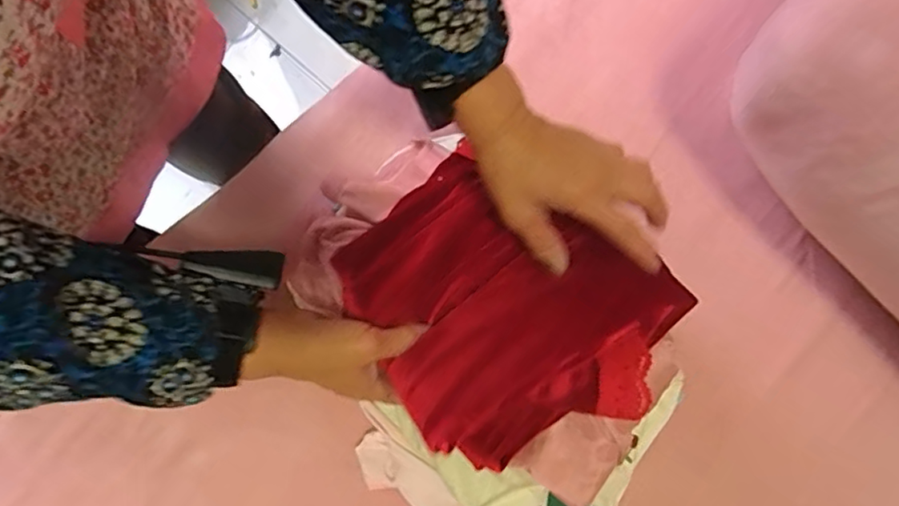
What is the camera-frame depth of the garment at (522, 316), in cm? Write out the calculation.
Opposite edges: (430, 175), (638, 420)
Physical size across the view ≈ 25.3 cm
Size in pixels = √((638 − 430)² + (420 − 175)²) = 321 px
Focal length ≈ 570 px
Distance from the camera = focal length × physical size ÷ size in pixels = 570 × 25.3 ÷ 321 = 44.9 cm
